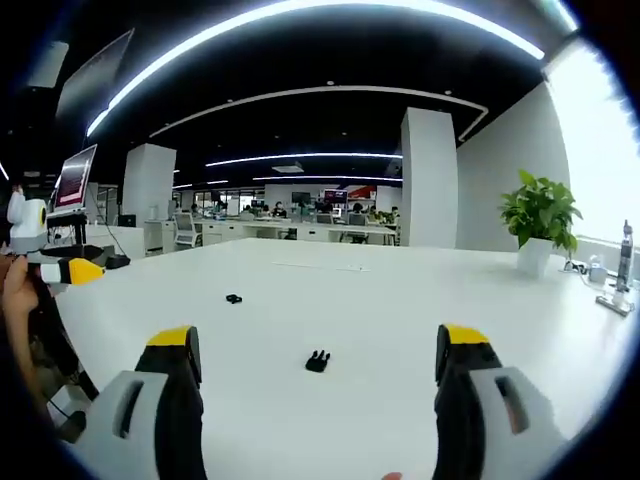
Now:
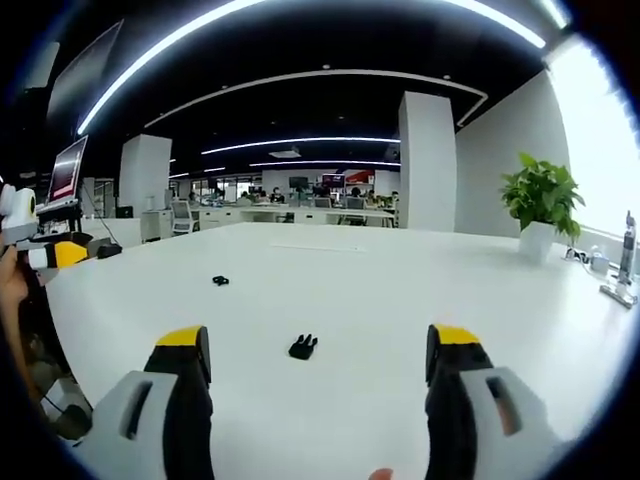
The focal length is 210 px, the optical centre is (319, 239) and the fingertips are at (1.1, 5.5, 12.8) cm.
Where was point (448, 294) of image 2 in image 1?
[449, 311]
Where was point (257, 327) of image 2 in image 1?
[272, 343]
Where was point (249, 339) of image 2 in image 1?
[265, 355]
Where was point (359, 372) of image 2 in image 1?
[368, 382]
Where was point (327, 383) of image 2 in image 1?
[340, 392]
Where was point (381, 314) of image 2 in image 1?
[387, 330]
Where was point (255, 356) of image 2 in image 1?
[272, 370]
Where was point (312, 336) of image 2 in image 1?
[325, 351]
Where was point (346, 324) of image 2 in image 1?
[355, 340]
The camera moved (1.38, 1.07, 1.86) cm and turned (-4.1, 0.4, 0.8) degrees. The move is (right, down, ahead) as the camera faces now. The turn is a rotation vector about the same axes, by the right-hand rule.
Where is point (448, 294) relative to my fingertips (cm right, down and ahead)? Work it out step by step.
Match in image 1: (449, 311)
Lens distortion: too large to triangulate
Depth ≈ 29.0 cm
Right of the camera ≈ 21.4 cm
Down from the camera ≈ 9.2 cm
From the fingertips = (right, down, depth) - fingertips = (21.4, 9.2, 29.0) - (1.1, 5.5, 12.8) = (20.3, 3.7, 16.2) cm
Between the fingers? no
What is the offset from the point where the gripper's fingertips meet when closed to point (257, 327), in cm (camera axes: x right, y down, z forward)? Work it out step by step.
Match in image 1: (272, 343)
Lens distortion: too large to triangulate
Depth ≈ 21.5 cm
Right of the camera ≈ -7.0 cm
Down from the camera ≈ 10.0 cm
From the fingertips = (right, down, depth) - fingertips = (-7.0, 10.0, 21.5) - (1.1, 5.5, 12.8) = (-8.1, 4.5, 8.7) cm
Between the fingers? no
